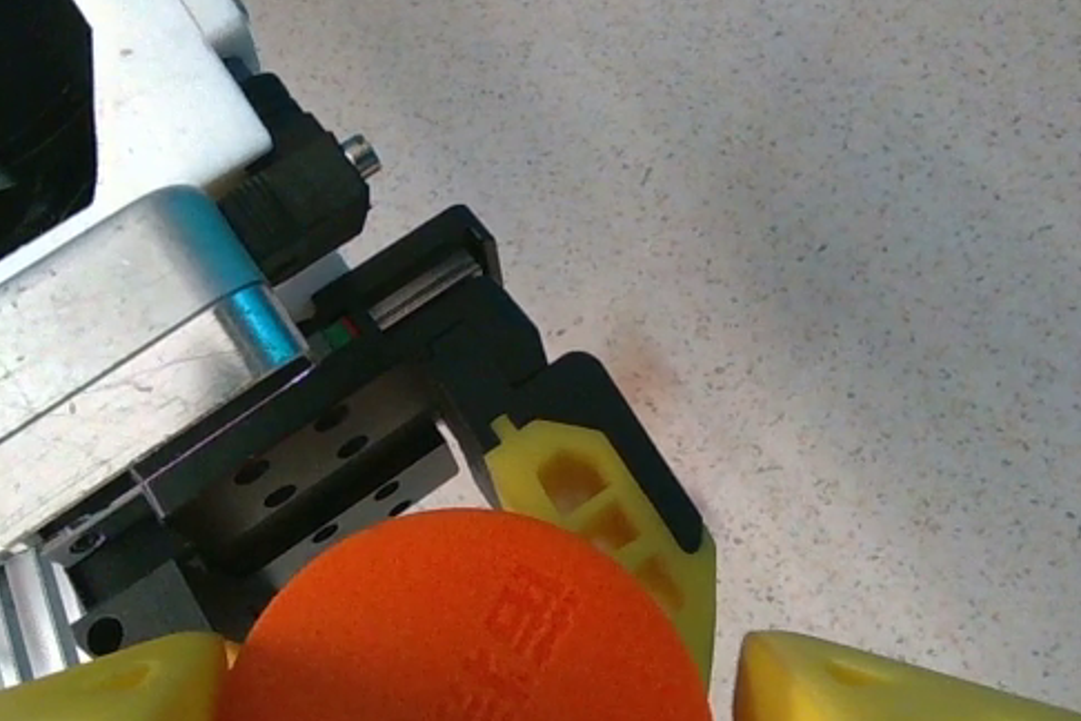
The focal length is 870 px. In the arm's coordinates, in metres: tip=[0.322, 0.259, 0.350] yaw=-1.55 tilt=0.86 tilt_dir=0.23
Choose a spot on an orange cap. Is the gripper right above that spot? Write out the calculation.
Orange cap: pixel (463, 697)
Spot straight below the gripper: (483, 675)
Gap right in the image ~ 0.001 m
Gap up in the image ~ -0.002 m
Image right, in the arm's axes = (cos(yaw), sin(yaw)) = (cos(-1.55), sin(-1.55)) = (0.021, -1.000)
Image up, in the arm's axes = (-sin(yaw), cos(yaw)) = (1.000, 0.021)
Move = gap right * image right + gap up * image up = 0.001 * (0.021, -1.000) + (-0.002) * (1.000, 0.021) = (-0.002, -0.001) m
Target = tip + move = (0.322, 0.259) + (-0.002, -0.001) = (0.320, 0.258) m
Length of the move = sqrt((-0.002)**2 + (-0.001)**2) = 0.002 m
Lined up (within 0.02 m)? 0.002 < 0.02, so yes
